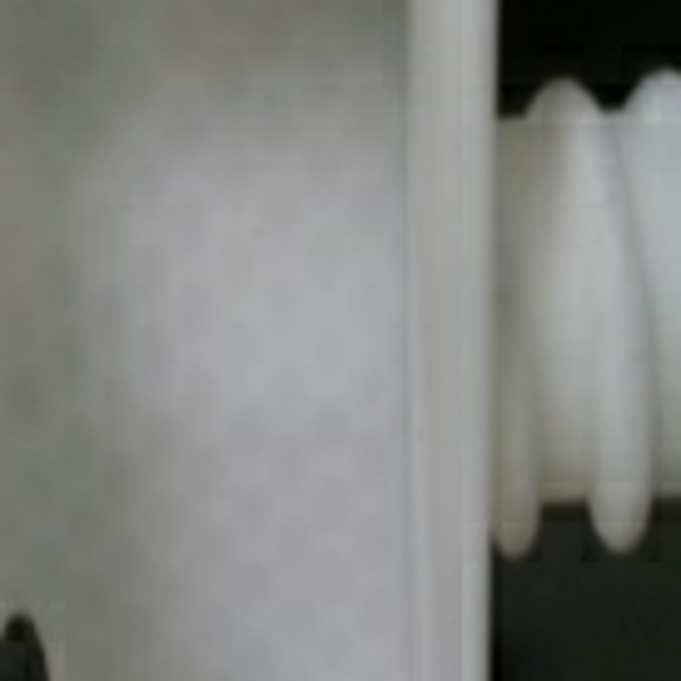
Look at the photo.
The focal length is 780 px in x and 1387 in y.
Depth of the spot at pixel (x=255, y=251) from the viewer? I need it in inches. 3.9 inches
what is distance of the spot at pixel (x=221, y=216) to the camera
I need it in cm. 9.7 centimetres
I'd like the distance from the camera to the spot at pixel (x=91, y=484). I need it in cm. 10.6 centimetres
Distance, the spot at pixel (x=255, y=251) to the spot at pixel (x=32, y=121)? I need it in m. 0.027 metres
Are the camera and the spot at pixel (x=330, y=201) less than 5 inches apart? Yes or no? yes
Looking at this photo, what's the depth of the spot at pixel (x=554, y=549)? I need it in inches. 4.4 inches
